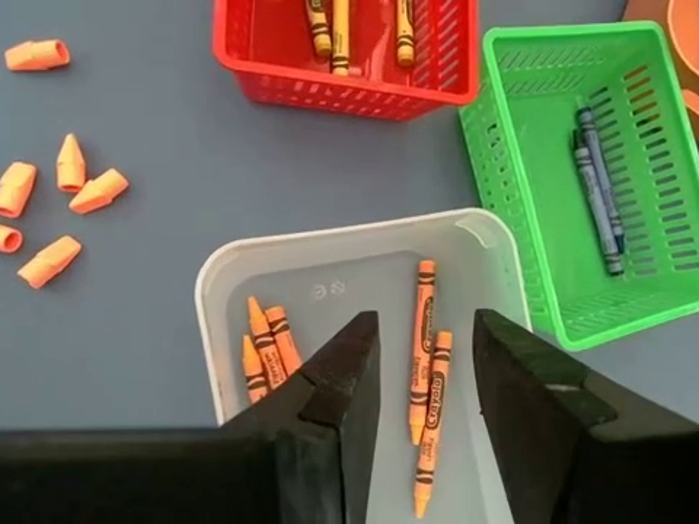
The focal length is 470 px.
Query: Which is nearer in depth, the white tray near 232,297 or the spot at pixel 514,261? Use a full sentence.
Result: Of the white tray near 232,297 and the spot at pixel 514,261, nearest the camera position is the spot at pixel 514,261.
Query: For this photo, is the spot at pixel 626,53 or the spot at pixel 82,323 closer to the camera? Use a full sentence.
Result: The spot at pixel 626,53 and the spot at pixel 82,323 differ in depth, and the closer of them is the spot at pixel 82,323.
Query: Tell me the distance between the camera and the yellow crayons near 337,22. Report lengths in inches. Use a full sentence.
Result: The distance between the camera and the yellow crayons near 337,22 comes out to 9.7 inches.
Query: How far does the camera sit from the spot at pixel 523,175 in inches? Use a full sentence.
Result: In this image, the depth of the spot at pixel 523,175 is roughly 8.1 inches.
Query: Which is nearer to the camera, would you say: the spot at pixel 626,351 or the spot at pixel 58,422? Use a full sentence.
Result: Comparing the spot at pixel 626,351 and the spot at pixel 58,422, the smaller distance from the camera belongs to the spot at pixel 58,422.
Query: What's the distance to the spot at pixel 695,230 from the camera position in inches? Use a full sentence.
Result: The distance between the lens and the spot at pixel 695,230 is 9.3 inches.
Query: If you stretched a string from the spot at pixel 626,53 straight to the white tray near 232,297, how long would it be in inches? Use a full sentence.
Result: From the spot at pixel 626,53 to the white tray near 232,297 it is 9.7 inches.
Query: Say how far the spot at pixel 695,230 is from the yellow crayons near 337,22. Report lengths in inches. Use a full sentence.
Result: From the spot at pixel 695,230 to the yellow crayons near 337,22 it is 8.6 inches.
